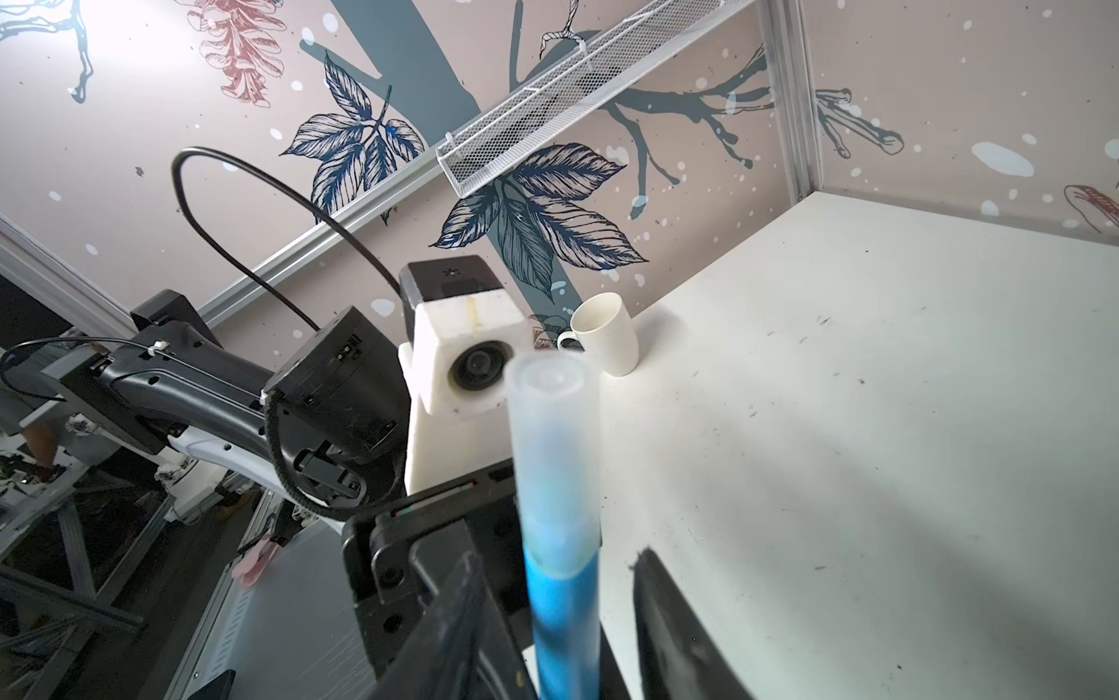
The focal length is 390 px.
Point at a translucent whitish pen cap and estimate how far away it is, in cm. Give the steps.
Location: (553, 508)
Opposite edges: (552, 351), (552, 577)
Apparent size = 577 - 351 = 226 px
Actual size: about 3.9 cm
Depth = focal length * actual size / apparent size = 390 * 3.9 / 226 = 6.7 cm
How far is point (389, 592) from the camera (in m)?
0.13
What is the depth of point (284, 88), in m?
0.49
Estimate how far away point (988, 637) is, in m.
0.26
